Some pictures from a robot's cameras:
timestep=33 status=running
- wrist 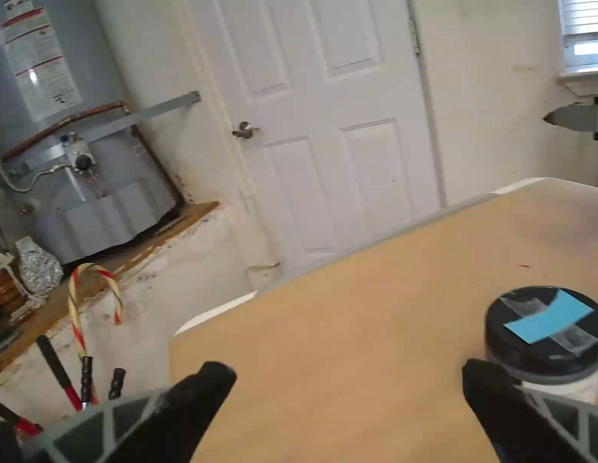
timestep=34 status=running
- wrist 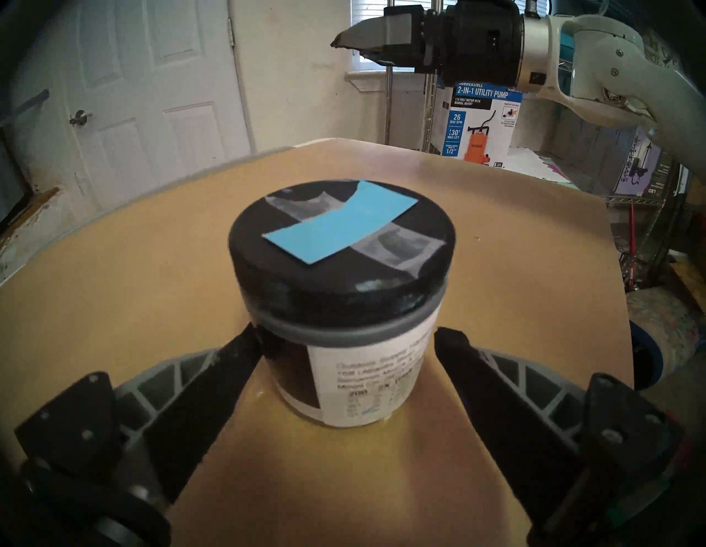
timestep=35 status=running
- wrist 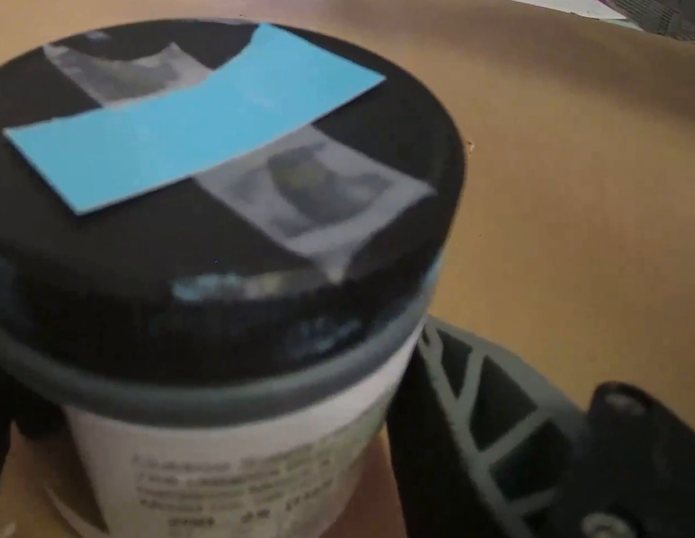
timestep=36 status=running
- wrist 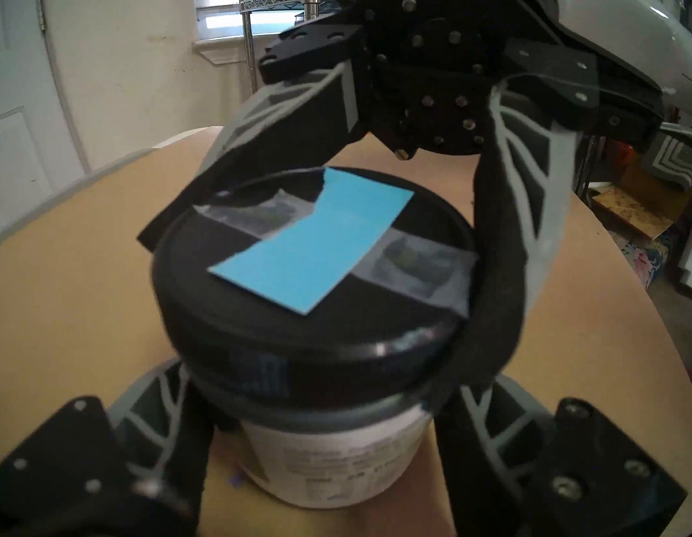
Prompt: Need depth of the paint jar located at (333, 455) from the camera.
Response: 2.7 inches

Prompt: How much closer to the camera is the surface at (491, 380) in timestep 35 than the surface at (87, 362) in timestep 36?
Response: 1.3 inches

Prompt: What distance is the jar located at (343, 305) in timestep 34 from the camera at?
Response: 2.3 inches

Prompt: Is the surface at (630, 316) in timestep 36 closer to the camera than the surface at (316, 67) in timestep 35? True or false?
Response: false

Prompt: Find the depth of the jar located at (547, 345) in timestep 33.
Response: 6.9 inches

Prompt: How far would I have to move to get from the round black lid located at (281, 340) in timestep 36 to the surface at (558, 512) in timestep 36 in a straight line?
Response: 2.2 inches

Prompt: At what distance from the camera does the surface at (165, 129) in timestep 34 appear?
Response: 38.3 inches

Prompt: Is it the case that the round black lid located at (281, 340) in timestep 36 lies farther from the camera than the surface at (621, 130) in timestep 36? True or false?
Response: false

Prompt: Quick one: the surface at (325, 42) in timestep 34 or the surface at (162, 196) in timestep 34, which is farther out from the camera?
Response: the surface at (325, 42) in timestep 34

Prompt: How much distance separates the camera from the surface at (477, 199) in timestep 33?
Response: 21.6 inches

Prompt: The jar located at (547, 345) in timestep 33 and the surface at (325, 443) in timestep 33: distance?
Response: 6.6 inches

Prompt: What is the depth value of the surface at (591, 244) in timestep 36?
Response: 8.6 inches

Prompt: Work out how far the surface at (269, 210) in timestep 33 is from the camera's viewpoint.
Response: 68.4 inches

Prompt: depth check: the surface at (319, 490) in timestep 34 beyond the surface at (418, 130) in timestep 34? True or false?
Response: false

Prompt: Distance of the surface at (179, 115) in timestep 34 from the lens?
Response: 37.4 inches

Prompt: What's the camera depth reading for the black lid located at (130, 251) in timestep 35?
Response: 1.9 inches

